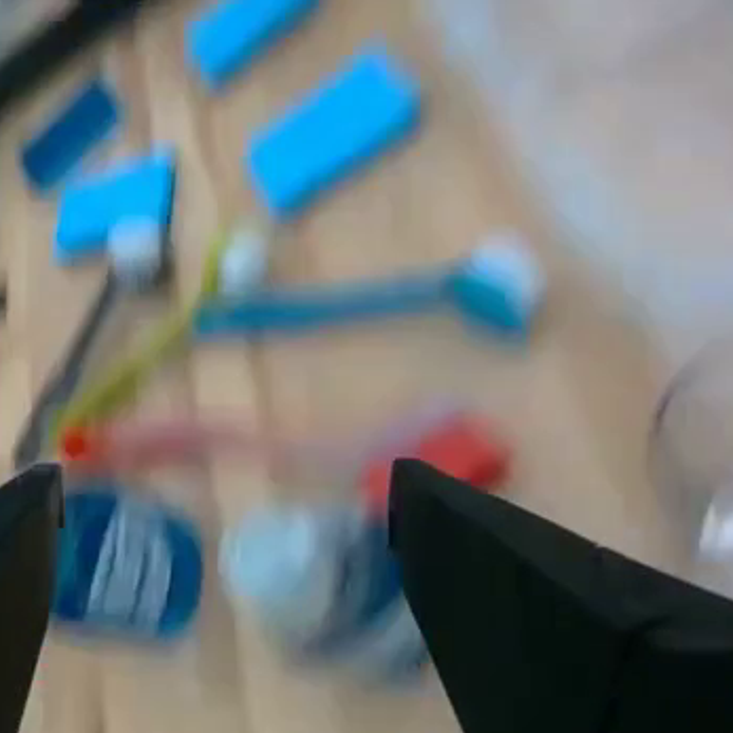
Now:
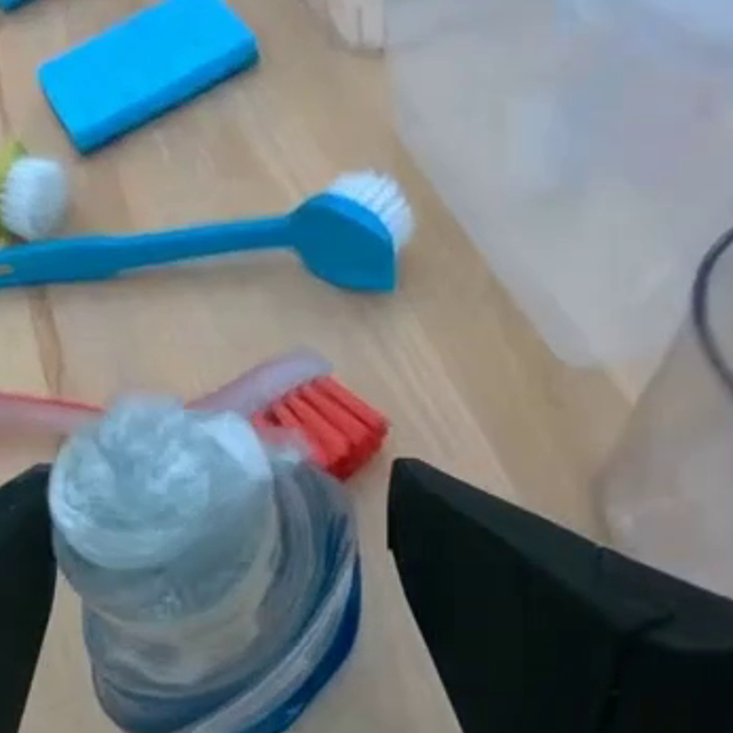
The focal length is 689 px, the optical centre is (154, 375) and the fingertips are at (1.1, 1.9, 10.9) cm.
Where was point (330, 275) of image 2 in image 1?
[476, 325]
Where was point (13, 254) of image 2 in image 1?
[232, 314]
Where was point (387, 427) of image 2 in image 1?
[506, 456]
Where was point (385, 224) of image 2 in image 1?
[512, 295]
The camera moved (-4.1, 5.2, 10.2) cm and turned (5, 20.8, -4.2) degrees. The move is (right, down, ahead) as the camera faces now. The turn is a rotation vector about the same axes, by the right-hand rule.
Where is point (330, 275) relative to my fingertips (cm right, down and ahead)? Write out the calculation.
Same point in image 1: (476, 325)
Lens distortion: small
With the camera's turn undone = (476, 325) rotated by (-5, -20.8, 4.2) degrees = (205, 400)
Disparity in x = 205 − 330 = -125 px
Pixels from centre = 205 − 154 = 51 px
Depth = (focal length × move right − pixels from centre × move ahead) / disparity = (689 × (-4.1) − 51 × 10.2) / (-125) = (-2824.9 − 520.2) / (-125) = -3345.1 / (-125) = 26.8 cm
Right of the camera = (x − centre x) × depth / focal length = (330 − 154) × 26.8 / 689 = 6.8 cm
Down from the camera = (y − centre y) × depth / focal length = (275 − 375) × 26.8 / 689 = -3.9 cm
Offset = (right, down, depth) − fingertips = (6.8, -3.9, 26.8) − (1.1, 1.9, 10.9) = (5.7, -5.8, 15.9) cm
Would the fingertips close on that exact spot? no
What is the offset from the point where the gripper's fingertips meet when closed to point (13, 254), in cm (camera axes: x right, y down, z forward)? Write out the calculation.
Same point in image 1: (232, 314)
Lens distortion: small
With the camera's turn undone = (232, 314) rotated by (-5, -20.8, 4.2) degrees = (-20, 371)
Disparity in y = 371 − 254 = 117 px
Pixels from centre = 371 − 375 = -4 px
Depth = (focal length × move down − pixels from centre × move ahead) / disparity = (689 × 5.2 − (-4) × 10.2) / 117 = (3582.8 − (-40.8)) / 117 = 3623.6 / 117 = 31.0 cm
Right of the camera = (x − centre x) × depth / focal length = (13 − 154) × 31.0 / 689 = -6.3 cm
Down from the camera = (y − centre y) × depth / focal length = (254 − 375) × 31.0 / 689 = -5.4 cm
Offset = (right, down, depth) − fingertips = (-6.3, -5.4, 31.0) − (1.1, 1.9, 10.9) = (-7.4, -7.3, 20.1) cm
Would the fingertips close on that exact spot? no
